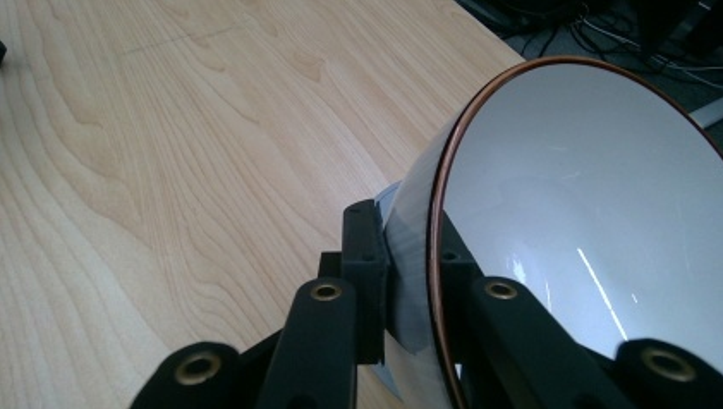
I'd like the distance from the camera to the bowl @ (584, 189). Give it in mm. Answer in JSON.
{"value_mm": 152}
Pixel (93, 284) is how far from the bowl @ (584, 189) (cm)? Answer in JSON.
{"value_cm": 25.0}
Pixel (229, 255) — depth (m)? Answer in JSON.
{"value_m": 0.220}
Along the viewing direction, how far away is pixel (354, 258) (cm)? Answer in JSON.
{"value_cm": 7.8}
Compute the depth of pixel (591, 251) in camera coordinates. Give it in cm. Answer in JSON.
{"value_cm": 15.8}
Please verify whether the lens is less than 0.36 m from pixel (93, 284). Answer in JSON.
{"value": true}
